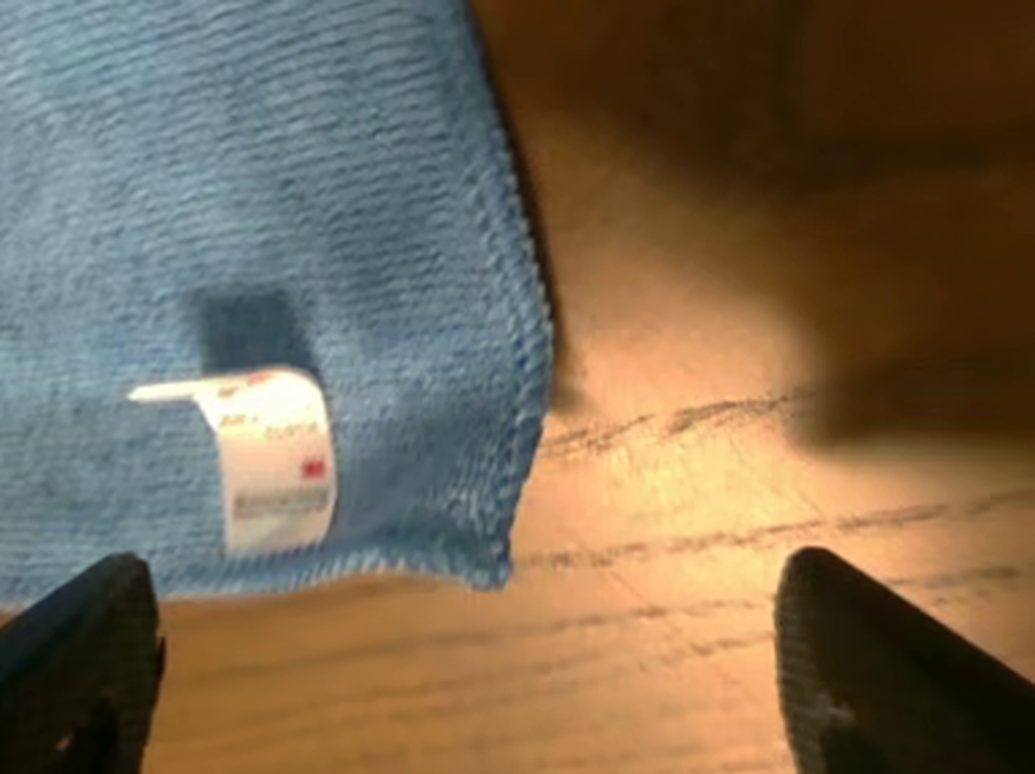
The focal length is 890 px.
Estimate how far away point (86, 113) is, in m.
0.13
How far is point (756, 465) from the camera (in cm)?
11.3
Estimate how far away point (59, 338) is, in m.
0.15
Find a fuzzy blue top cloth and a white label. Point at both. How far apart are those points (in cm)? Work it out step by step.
Fuzzy blue top cloth: at (45, 146), depth ≈ 13.5 cm
White label: at (259, 404), depth ≈ 13.1 cm
Gap in the image plane ≈ 5.1 cm
Depth gap = 13.5 - 13.1 = 0.4 cm
Distance = √(gap in the image plane² + depth gap²) = √(5.1² + 0.4²) = 5.1 cm
